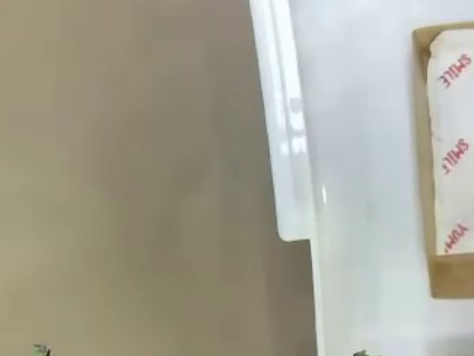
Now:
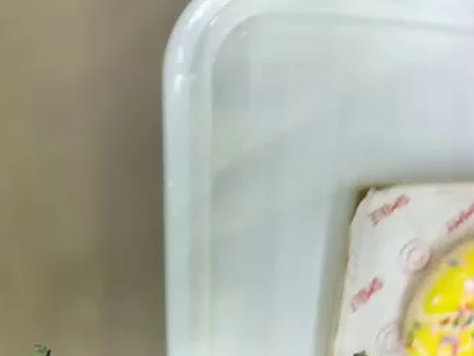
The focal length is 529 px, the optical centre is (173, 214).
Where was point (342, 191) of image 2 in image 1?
[411, 59]
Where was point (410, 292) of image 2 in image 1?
out of view
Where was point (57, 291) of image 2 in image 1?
[179, 184]
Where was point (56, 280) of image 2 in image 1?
[177, 174]
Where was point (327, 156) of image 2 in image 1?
[391, 30]
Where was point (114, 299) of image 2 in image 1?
[229, 186]
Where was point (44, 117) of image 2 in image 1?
[159, 33]
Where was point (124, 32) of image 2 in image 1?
out of view
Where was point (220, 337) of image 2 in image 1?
[326, 209]
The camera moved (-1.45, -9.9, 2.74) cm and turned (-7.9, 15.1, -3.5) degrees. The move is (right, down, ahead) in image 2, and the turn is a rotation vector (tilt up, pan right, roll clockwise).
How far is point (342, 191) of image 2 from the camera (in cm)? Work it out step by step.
In image 1: (411, 59)
Lens distortion: too large to triangulate
Depth ~ 22.9 cm
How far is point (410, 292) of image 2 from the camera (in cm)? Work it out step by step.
In image 1: out of view, so can't triangulate
Depth ~ 24.5 cm
